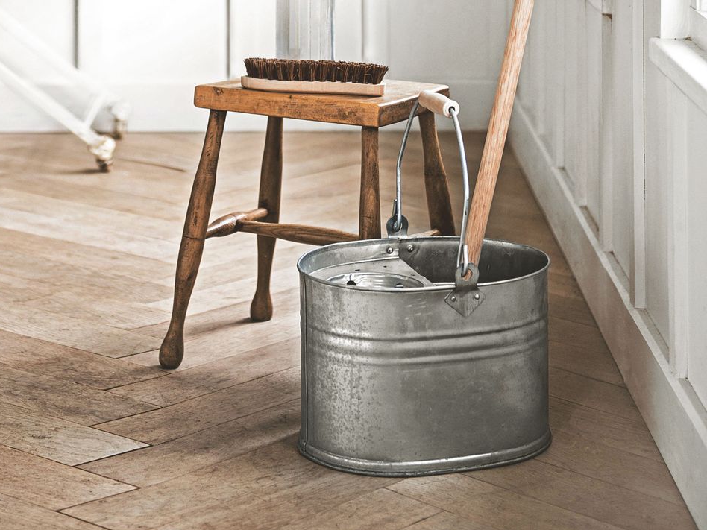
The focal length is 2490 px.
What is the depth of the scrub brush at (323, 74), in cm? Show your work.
Opposite edges: (241, 76), (383, 82)
Real span parallel to the image plane ≈ 21.3 cm
Span in pixels = √((383 - 241)² + (82 - 76)²) = 142 px
Distance from the camera = focal length × real span / span in pixels = 2490 × 21.3 / 142 = 373.5 cm
